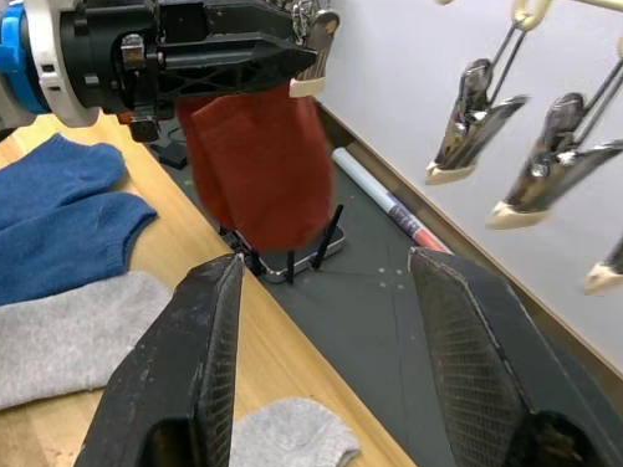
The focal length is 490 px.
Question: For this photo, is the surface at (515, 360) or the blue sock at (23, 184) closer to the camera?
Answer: the surface at (515, 360)

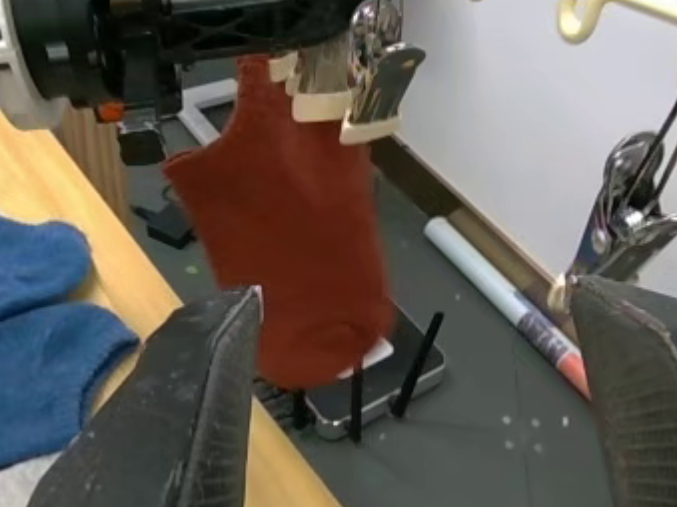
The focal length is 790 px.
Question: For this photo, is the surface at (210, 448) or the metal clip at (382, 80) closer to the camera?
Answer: the surface at (210, 448)

